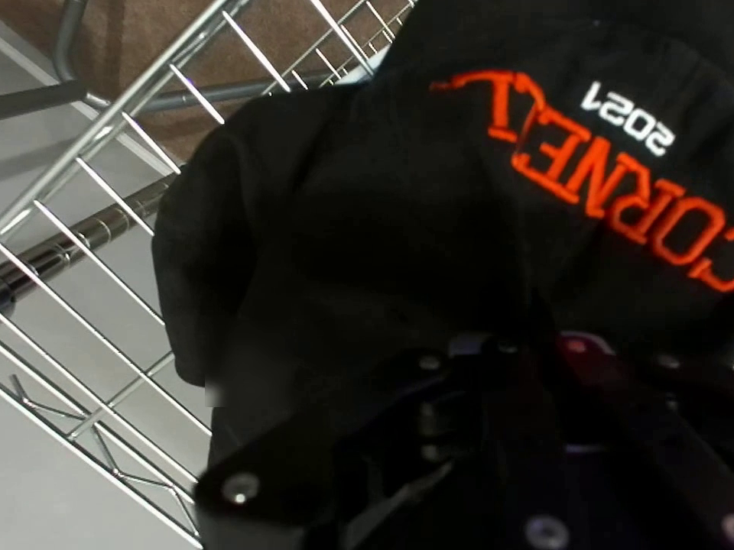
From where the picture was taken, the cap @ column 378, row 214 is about eighteen centimetres away.
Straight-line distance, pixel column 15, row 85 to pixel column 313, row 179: one hundred fifteen centimetres.
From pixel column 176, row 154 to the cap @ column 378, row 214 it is one hundred seventeen centimetres.
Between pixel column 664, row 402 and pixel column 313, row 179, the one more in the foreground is pixel column 664, row 402.
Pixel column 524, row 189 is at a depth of sixteen centimetres.
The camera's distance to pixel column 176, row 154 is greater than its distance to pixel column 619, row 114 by one hundred eight centimetres.
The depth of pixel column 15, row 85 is one hundred ten centimetres.
